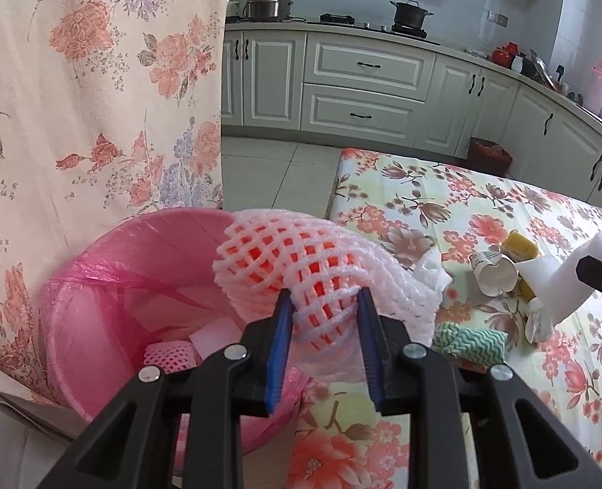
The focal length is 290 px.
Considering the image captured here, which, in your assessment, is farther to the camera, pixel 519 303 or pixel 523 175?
pixel 523 175

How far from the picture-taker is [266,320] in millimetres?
101

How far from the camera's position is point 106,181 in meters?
0.312

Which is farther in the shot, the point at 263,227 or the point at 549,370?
the point at 549,370

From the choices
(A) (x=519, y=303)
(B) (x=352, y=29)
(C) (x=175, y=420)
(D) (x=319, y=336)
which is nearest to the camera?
(C) (x=175, y=420)

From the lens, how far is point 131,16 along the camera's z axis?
241 mm

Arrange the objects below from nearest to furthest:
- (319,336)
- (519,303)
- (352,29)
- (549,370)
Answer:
(319,336) < (549,370) < (519,303) < (352,29)

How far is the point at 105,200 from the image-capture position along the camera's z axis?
321 millimetres

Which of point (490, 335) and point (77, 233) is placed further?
point (77, 233)

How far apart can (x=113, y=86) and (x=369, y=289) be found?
0.360 metres

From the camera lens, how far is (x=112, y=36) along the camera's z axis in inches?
8.66

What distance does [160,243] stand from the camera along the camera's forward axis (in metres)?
0.301

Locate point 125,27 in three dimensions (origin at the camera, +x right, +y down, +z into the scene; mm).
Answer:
(-233, -266, 239)

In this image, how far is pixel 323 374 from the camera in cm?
12.4

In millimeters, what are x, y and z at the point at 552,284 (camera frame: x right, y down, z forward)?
(194, 36, 162)

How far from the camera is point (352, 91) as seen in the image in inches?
59.67

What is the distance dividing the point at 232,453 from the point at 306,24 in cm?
173.7

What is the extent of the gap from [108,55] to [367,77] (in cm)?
154.0

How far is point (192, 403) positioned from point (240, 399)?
0.043 feet

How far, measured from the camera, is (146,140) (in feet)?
1.221

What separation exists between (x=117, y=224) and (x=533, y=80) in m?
1.920

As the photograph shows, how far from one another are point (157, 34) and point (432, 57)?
1530mm

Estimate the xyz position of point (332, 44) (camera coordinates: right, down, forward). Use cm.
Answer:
(15.7, -110.9, 133.4)
